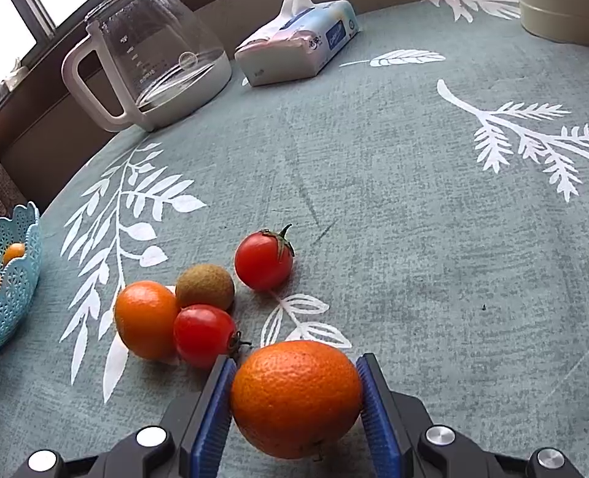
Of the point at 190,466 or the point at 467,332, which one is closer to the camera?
the point at 190,466

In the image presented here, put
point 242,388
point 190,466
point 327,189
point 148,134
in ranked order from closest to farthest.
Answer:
point 190,466 → point 242,388 → point 327,189 → point 148,134

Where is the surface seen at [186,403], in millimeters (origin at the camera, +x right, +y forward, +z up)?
(-29, 90, -43)

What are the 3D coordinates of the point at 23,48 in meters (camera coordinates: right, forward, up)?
(-0.737, 0.739, 0.543)

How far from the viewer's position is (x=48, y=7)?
2.295 feet

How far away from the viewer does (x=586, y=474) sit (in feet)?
0.235

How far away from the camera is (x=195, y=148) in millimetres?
331

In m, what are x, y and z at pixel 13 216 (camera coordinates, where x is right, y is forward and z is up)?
(-0.323, 0.348, 0.032)

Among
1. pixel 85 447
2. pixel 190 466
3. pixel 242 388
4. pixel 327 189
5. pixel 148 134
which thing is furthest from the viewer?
pixel 148 134

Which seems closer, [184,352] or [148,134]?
[184,352]

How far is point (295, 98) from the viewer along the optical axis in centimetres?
31.7

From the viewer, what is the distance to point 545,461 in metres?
0.058

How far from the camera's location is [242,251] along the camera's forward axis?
0.179 meters

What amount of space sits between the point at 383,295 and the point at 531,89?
0.184m

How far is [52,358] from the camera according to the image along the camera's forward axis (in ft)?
0.726

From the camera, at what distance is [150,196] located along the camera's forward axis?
315mm

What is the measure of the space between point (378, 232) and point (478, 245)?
1.95 inches

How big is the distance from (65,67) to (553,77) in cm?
49.8

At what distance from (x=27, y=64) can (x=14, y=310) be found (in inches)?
35.31

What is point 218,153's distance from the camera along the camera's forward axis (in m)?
0.307

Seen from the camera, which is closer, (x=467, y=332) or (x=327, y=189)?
(x=467, y=332)

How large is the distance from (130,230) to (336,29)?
11.83 inches

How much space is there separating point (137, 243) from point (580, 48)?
400mm
